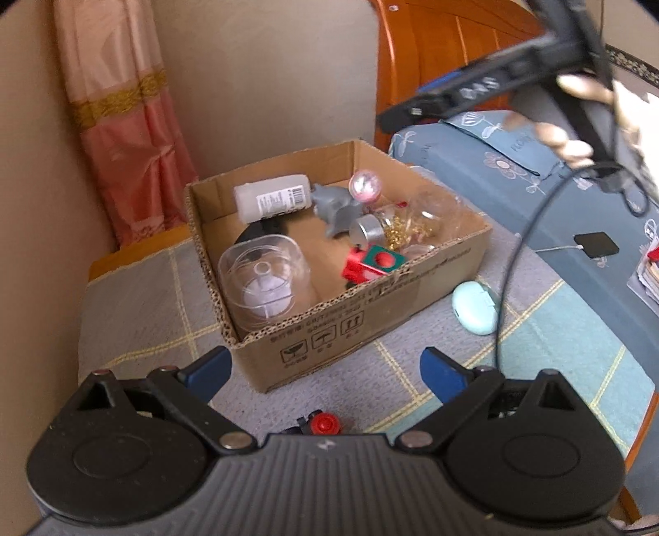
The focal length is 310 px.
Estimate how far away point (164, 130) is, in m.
0.547
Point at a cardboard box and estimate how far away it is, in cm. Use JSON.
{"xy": [287, 350], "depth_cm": 20.6}
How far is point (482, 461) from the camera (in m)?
0.046
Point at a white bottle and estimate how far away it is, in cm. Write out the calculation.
Pixel: (262, 200)
Endpoints: (269, 179), (277, 215)
Size in pixels = √((277 − 269)² + (215 − 179)²) = 37 px
Actual size ≈ 4.3 cm
Depth = focal length × actual size ÷ size in pixels = 310 × 4.3 ÷ 37 = 36.0 cm
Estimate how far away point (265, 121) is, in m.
0.938
